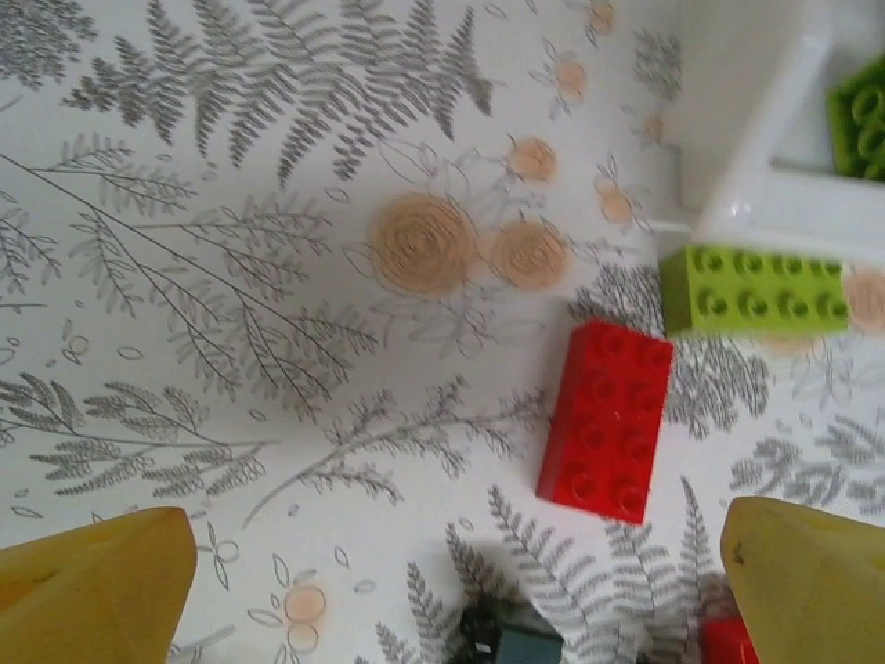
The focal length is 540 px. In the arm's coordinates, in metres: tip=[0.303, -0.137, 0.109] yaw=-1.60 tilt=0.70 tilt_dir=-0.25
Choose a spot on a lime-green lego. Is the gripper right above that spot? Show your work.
Lime-green lego: at (716, 289)
Spot straight below the gripper: (407, 495)
Error right in the image ≈ 0.110 m
Error up in the image ≈ 0.070 m
Image right, in the arm's axes = (cos(yaw), sin(yaw)) = (cos(-1.60), sin(-1.60)) = (-0.029, -1.000)
Image up, in the arm's axes = (-sin(yaw), cos(yaw)) = (1.000, -0.029)
Move = error right * image right + error up * image up = 0.110 * (-0.029, -1.000) + 0.070 * (1.000, -0.029) = (0.067, -0.112) m
New position = tip + move = (0.303, -0.137) + (0.067, -0.112) = (0.370, -0.249) m
Distance to move = sqrt(0.067^2 + (-0.112)^2) = 0.131 m
Lined up (within 0.02 m)? 0.131 >= 0.02, so no
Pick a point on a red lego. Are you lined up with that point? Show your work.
Red lego: at (613, 390)
Spot straight below the gripper: (407, 495)
Error right in the image ≈ 0.066 m
Error up in the image ≈ 0.033 m
Image right, in the arm's axes = (cos(yaw), sin(yaw)) = (cos(-1.60), sin(-1.60)) = (-0.029, -1.000)
Image up, in the arm's axes = (-sin(yaw), cos(yaw)) = (1.000, -0.029)
Move = error right * image right + error up * image up = 0.066 * (-0.029, -1.000) + 0.033 * (1.000, -0.029) = (0.031, -0.067) m
New position = tip + move = (0.303, -0.137) + (0.031, -0.067) = (0.334, -0.204) m
Distance to move = sqrt(0.031^2 + (-0.067)^2) = 0.074 m
Lined up (within 0.02 m)? 0.074 >= 0.02, so no
